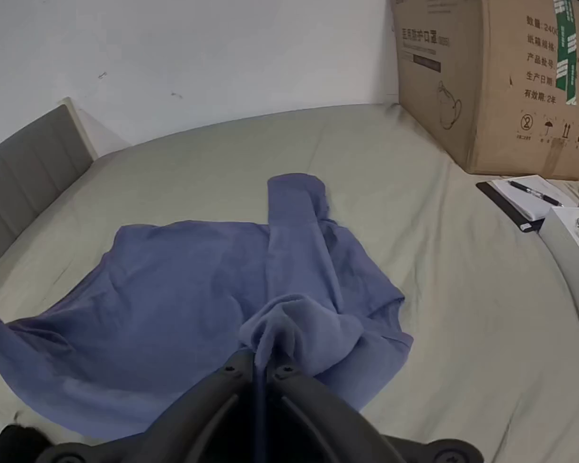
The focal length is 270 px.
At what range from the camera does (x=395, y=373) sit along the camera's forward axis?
25.0 cm

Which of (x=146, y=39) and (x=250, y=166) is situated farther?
(x=146, y=39)

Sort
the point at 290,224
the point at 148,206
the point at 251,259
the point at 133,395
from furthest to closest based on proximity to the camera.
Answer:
the point at 148,206 → the point at 290,224 → the point at 251,259 → the point at 133,395

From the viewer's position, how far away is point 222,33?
0.844 meters

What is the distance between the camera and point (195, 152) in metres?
0.841

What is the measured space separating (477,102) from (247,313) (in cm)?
60.7

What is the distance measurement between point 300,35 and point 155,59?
23.80 inches

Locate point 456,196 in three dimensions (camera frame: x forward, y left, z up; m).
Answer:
(0.477, -0.337, 0.071)

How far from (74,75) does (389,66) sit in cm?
142.7

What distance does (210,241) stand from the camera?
0.441m

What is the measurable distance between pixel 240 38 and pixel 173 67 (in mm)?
308

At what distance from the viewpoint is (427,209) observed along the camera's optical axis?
1.506 ft

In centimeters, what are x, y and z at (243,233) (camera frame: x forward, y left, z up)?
(44.6, 7.6, -0.4)

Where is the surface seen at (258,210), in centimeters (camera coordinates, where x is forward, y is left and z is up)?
(52.0, 6.0, 4.1)

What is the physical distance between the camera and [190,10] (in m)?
0.770

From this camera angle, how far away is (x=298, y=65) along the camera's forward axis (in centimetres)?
93.8

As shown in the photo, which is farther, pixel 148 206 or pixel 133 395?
pixel 148 206

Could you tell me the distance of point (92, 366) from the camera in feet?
0.881

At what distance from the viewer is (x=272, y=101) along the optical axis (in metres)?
1.039

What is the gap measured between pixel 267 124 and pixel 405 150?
50.8 cm

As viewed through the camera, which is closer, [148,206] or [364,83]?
[148,206]

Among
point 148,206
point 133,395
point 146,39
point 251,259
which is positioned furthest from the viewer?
point 146,39

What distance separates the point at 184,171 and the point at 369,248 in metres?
0.576
